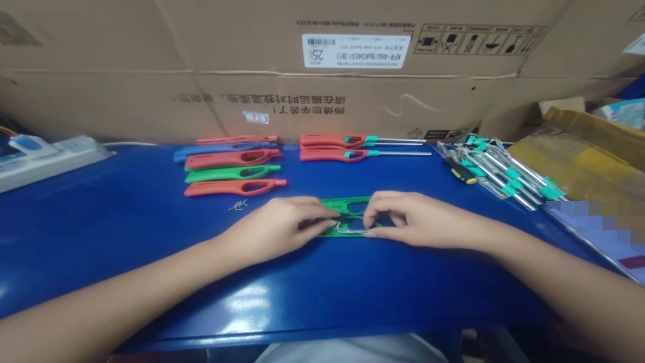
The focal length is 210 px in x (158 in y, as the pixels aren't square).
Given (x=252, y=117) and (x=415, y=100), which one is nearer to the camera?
(x=415, y=100)

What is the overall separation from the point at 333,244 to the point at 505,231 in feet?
0.602

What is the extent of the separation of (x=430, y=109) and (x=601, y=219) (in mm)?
329

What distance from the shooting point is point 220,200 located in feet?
1.086

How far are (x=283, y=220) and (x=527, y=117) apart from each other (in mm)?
549

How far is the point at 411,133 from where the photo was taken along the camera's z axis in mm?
430

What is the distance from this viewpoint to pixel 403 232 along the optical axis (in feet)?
0.745

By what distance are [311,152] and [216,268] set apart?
281 mm

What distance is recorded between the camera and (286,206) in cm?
22.4

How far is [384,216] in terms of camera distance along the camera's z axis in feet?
0.936

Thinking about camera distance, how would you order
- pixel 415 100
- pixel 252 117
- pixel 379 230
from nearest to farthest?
1. pixel 379 230
2. pixel 415 100
3. pixel 252 117

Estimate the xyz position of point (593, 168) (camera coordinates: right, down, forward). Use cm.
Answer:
(41.6, -2.6, 29.6)

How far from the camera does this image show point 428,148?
0.442m

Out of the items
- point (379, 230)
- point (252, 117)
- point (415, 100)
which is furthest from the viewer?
point (252, 117)

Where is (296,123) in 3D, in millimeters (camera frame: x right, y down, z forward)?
(-48, -149, 409)

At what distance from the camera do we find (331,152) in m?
0.404

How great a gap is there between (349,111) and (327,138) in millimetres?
76

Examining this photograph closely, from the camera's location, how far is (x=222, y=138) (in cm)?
42.5

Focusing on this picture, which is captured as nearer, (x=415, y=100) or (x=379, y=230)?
(x=379, y=230)

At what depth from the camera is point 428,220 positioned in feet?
0.699

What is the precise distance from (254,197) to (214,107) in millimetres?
224

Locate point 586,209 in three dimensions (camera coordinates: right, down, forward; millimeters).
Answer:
(385, 53, 282)
